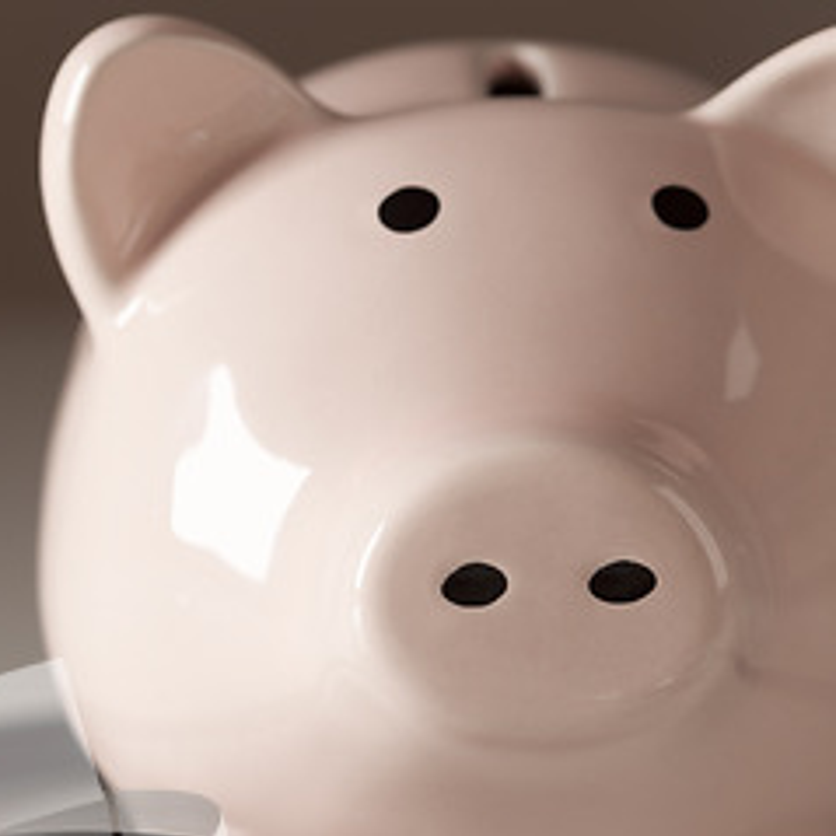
Query: How far does the pig ear at x=152, y=141 lie from the point of view of this shot, in centimeters?
Result: 62.1 centimetres
Query: From the camera's point of view, is the pig snout more than 100 centimetres away? Write 1 for yes and 0 for no.
Result: 0
Query: depth from camera for the spot at x=634, y=746
Answer in centimeters.
Result: 59.8 centimetres
Query: Is the spot at x=753, y=327 less than 100 centimetres from the camera? Write 1 for yes and 0 for no.
Result: 1
